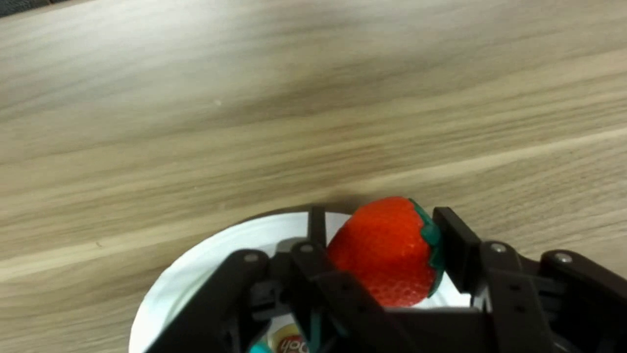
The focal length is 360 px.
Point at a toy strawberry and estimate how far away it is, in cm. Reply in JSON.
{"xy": [385, 250], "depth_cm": 14.4}
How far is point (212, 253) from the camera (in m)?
0.19
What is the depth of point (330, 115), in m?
0.19
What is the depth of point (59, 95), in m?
0.18
